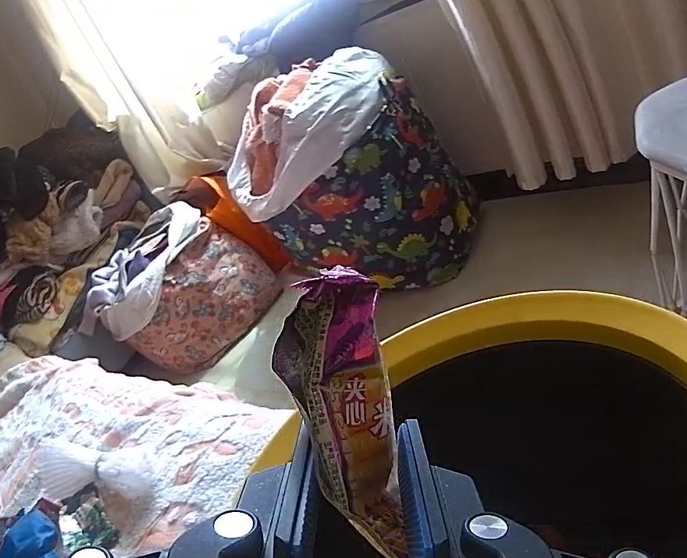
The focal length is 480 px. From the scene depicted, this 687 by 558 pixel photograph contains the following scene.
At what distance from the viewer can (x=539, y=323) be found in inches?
9.58

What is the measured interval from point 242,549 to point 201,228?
4.957ft

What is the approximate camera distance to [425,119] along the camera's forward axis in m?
1.18

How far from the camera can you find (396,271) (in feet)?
3.90

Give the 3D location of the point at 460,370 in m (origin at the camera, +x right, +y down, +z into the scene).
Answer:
(0.068, 0.053, 0.270)

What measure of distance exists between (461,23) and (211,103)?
102.7 centimetres

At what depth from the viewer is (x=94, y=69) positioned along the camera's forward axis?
5.198ft

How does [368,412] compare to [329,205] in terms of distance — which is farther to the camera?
[329,205]

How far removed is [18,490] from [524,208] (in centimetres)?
128.6

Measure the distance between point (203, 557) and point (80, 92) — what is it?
2.15m

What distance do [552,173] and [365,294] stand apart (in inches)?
48.98

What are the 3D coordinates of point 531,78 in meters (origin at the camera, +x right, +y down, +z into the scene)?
(0.414, -0.458, 0.952)

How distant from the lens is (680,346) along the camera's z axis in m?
0.18

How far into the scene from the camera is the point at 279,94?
1.06 m

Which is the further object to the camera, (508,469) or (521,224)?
(521,224)

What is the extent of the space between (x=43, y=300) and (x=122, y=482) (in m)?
1.53

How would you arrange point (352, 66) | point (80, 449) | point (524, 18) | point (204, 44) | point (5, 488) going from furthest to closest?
1. point (204, 44)
2. point (352, 66)
3. point (524, 18)
4. point (5, 488)
5. point (80, 449)

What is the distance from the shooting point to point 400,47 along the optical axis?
118.4 cm

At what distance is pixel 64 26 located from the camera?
1496 millimetres

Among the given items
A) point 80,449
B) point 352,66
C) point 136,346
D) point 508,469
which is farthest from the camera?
point 136,346

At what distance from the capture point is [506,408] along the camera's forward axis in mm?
268

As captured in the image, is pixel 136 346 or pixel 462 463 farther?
pixel 136 346

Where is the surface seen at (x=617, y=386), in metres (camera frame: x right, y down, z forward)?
(0.143, 0.054, 0.217)
